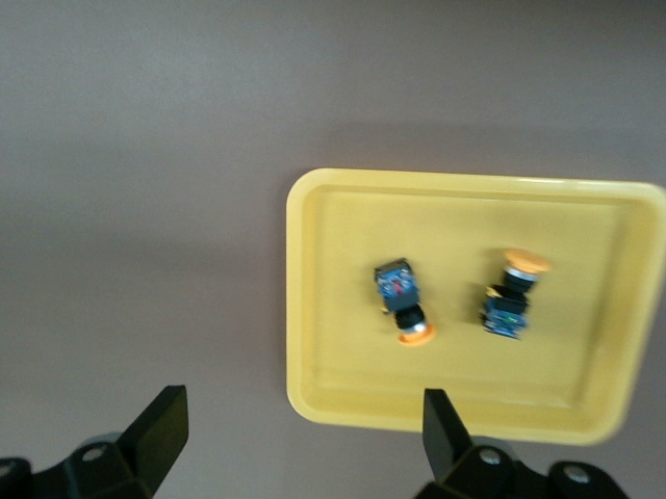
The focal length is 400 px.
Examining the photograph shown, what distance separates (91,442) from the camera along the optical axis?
109 mm

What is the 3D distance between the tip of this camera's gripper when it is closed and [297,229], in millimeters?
216

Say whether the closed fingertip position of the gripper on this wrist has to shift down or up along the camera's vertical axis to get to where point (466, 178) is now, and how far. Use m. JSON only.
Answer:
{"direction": "up", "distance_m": 0.121}

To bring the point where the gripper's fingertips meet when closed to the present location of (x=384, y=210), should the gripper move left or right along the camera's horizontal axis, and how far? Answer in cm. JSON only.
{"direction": "right", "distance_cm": 5.7}

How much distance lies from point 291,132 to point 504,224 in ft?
0.704

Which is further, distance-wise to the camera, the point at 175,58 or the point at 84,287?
the point at 84,287

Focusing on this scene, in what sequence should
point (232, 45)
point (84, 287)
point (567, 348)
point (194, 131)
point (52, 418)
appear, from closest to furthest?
point (232, 45) < point (194, 131) < point (567, 348) < point (84, 287) < point (52, 418)

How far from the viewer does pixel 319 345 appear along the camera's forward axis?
0.428m

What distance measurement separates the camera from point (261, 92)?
0.362 metres

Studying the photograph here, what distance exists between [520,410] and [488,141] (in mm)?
279

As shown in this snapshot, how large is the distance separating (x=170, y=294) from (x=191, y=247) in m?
0.060

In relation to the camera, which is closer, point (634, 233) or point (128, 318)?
point (634, 233)

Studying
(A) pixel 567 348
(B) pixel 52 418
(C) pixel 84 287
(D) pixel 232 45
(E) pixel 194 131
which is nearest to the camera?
(D) pixel 232 45

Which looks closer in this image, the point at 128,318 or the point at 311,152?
the point at 311,152

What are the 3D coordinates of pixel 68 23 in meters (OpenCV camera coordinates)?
(-0.241, -0.206, 0.360)

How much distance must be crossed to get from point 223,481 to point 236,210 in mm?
337

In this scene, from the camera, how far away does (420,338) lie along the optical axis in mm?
378

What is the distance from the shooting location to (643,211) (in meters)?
0.343

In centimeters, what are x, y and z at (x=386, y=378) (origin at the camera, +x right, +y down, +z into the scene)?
(5.5, 13.7, 43.2)

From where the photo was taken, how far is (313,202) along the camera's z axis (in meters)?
0.377

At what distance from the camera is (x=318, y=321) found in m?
0.420

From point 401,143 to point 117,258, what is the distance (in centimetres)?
31.1

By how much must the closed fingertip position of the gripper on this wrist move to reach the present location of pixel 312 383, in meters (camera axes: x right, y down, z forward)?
(-0.014, 0.083, 0.270)

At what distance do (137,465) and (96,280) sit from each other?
37.4 centimetres

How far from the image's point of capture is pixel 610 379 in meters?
0.385

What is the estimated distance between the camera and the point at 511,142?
1.164ft

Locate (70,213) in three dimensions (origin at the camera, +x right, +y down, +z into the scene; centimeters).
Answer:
(-27.2, -3.9, 41.0)
